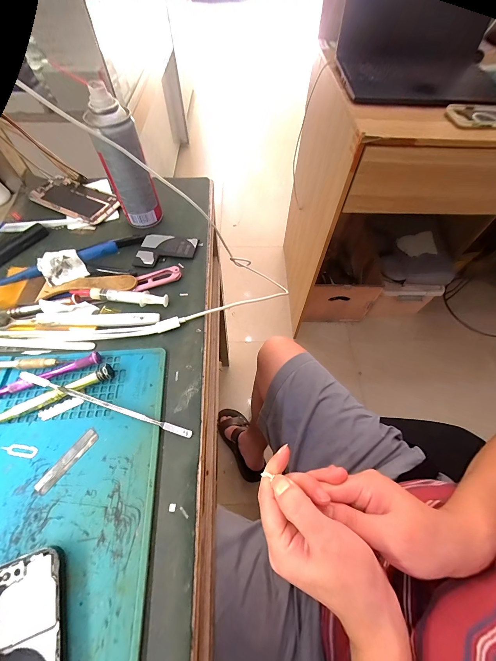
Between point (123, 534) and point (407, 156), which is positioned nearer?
point (123, 534)

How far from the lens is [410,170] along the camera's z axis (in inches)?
21.55

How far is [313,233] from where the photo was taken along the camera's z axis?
3.003ft

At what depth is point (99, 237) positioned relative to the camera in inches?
15.04

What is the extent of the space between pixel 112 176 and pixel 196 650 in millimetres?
538

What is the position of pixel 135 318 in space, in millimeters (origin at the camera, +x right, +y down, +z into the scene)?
(-128, -13, 302)

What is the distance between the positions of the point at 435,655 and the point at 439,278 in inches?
45.24

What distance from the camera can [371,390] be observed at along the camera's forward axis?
1.08 metres

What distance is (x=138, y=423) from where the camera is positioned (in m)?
0.25

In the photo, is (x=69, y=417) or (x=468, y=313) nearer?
(x=69, y=417)

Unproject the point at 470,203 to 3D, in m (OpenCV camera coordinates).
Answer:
(0.512, -0.292, 0.609)

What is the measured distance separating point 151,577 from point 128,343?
0.676 ft

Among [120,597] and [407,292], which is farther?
[407,292]

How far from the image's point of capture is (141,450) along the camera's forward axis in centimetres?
23.8

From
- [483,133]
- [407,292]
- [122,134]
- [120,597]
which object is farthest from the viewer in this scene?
[407,292]

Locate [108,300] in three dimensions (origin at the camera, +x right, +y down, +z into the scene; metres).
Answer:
(-0.166, -0.035, 0.314)

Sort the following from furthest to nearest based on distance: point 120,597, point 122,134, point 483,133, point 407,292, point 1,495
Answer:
point 407,292 → point 483,133 → point 122,134 → point 1,495 → point 120,597

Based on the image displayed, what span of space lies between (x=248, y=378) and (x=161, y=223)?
2.649 ft

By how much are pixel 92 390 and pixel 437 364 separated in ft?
4.25

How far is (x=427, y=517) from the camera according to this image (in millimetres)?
213

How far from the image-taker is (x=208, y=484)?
35.8 cm

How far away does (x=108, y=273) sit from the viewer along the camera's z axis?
0.34 m

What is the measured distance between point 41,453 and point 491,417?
1.41 m
